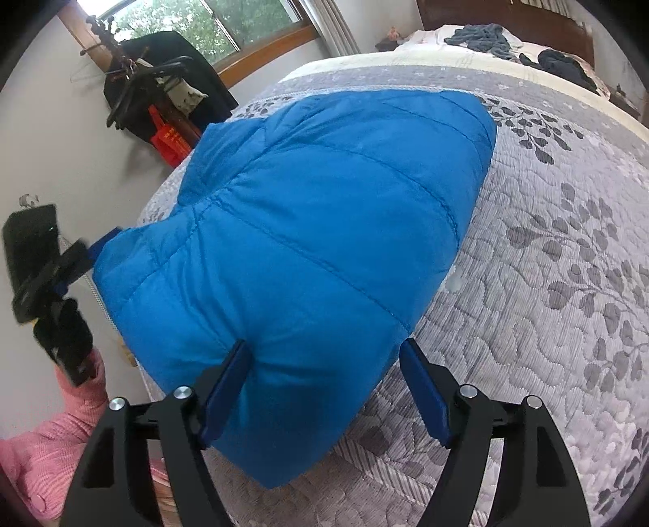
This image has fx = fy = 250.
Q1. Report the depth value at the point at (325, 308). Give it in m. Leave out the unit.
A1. 0.117

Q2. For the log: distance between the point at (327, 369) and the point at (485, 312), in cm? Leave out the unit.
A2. 12.7

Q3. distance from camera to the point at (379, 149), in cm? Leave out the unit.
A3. 13.5

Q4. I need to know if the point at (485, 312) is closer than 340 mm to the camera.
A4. Yes

